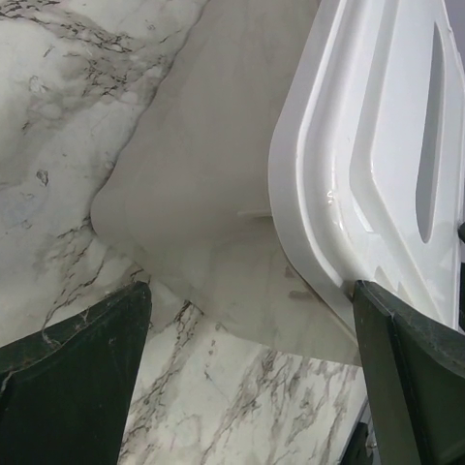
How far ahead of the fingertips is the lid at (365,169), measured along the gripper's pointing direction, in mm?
About 37 millimeters.
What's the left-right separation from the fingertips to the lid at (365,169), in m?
Right by 0.041 meters.
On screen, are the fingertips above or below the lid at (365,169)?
Below.
